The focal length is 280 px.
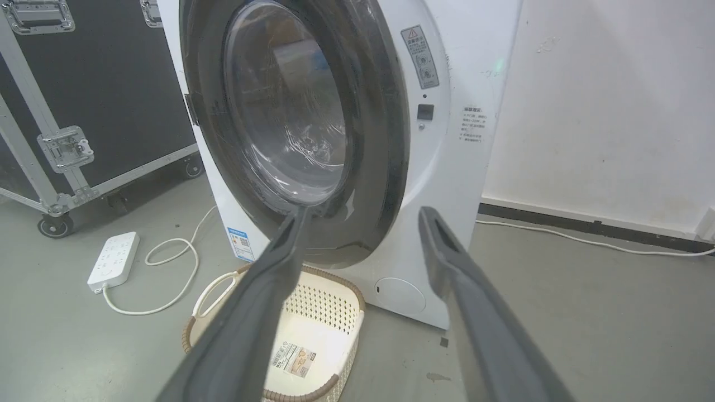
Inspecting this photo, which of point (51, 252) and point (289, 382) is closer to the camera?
point (289, 382)

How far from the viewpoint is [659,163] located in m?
0.715

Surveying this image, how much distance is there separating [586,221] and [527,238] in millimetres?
193

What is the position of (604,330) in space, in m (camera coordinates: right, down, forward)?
(0.566, 0.301, 0.594)

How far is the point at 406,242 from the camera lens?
0.514 metres

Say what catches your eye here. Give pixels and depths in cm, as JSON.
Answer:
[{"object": "door", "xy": [291, 112], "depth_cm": 52.0}]

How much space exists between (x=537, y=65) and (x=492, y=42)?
0.573 meters

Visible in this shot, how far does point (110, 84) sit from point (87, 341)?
0.831 meters

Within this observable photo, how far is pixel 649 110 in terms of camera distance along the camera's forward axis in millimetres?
675

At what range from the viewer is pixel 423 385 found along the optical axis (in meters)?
0.526

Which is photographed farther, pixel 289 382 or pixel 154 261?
pixel 154 261

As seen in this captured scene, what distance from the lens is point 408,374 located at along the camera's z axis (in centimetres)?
54.4

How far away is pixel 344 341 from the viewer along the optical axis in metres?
0.598

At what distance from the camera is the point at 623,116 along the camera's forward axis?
2.309 feet

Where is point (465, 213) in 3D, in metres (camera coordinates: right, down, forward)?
(0.175, 0.023, 0.434)

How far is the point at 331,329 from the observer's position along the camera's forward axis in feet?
2.030

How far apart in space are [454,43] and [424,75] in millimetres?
57

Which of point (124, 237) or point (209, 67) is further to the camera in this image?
point (124, 237)
